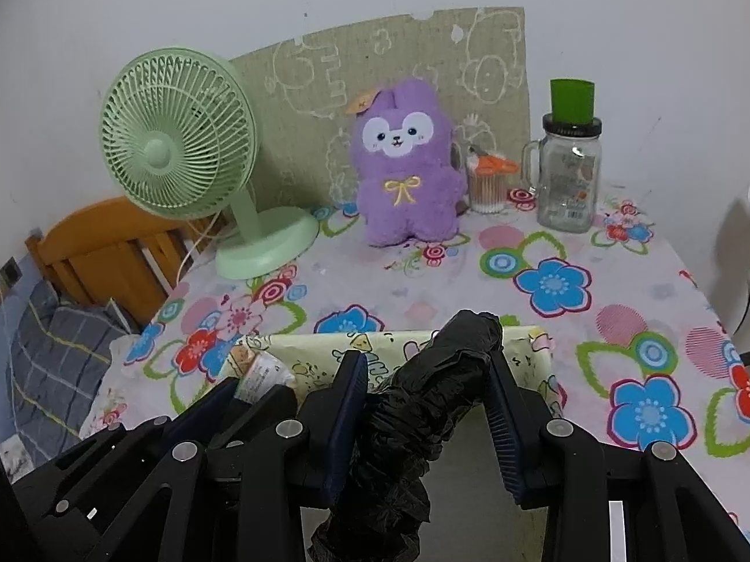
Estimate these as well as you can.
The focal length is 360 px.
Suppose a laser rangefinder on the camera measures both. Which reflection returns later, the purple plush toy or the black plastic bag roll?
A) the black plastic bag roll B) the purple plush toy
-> B
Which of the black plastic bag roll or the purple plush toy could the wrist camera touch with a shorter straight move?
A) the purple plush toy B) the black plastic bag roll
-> B
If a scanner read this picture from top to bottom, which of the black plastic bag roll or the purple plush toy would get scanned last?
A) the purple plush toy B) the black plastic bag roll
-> B
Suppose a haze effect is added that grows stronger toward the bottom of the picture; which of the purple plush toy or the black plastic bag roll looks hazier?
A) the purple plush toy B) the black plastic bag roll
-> B
